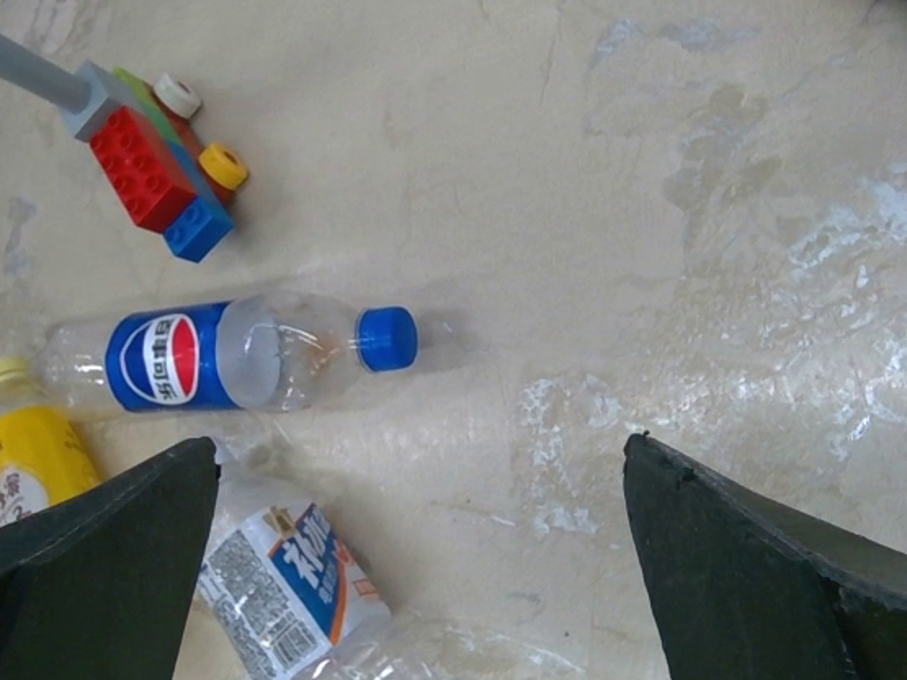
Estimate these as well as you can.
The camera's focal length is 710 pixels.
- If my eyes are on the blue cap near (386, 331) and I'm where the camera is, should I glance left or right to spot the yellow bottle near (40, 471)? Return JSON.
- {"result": "left"}
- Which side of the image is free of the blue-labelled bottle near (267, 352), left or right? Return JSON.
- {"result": "right"}
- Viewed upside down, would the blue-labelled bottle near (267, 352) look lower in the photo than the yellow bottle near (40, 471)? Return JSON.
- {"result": "yes"}
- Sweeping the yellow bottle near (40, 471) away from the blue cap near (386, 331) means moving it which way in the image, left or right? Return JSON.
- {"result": "left"}
